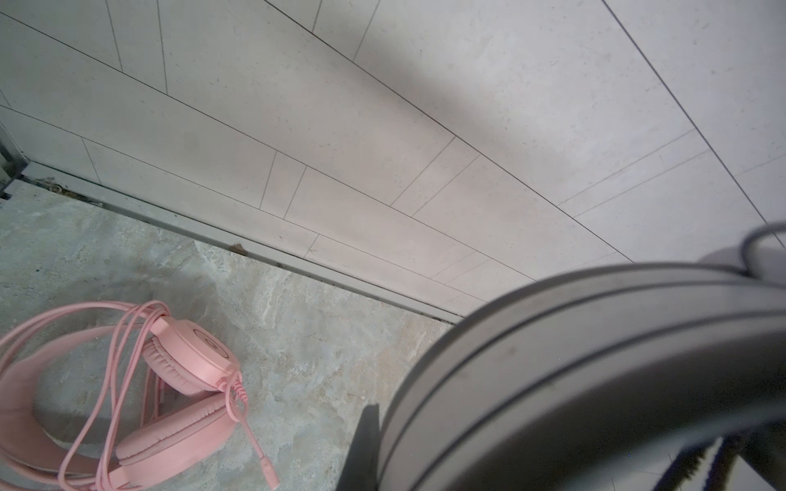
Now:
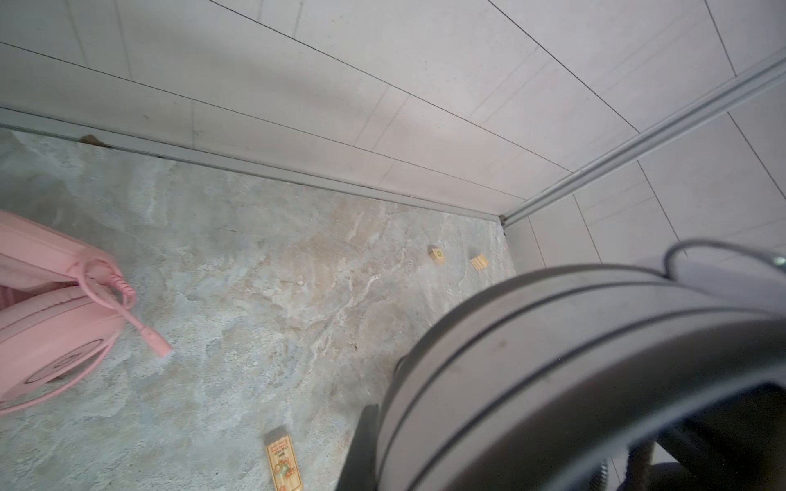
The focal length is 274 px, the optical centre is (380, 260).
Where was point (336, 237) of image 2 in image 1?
[398, 356]
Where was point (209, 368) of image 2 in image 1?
[277, 472]
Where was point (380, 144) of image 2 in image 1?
[454, 280]
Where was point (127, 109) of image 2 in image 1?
[271, 231]
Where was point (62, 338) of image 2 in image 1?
[203, 447]
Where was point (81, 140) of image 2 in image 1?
[233, 249]
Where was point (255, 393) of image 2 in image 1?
out of view
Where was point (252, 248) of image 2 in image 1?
[330, 357]
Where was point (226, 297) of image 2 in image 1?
[303, 403]
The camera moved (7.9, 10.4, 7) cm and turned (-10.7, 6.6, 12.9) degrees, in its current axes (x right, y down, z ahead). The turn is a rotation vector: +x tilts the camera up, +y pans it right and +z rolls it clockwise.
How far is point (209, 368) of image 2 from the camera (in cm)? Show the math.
In image 1: (277, 472)
Lens distortion: small, but non-square pixels can throw off triangulation
Estimated depth ~ 33.3 cm
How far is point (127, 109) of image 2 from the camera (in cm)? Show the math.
In image 1: (271, 231)
Lens distortion: small, but non-square pixels can throw off triangulation
Estimated depth ~ 35.9 cm
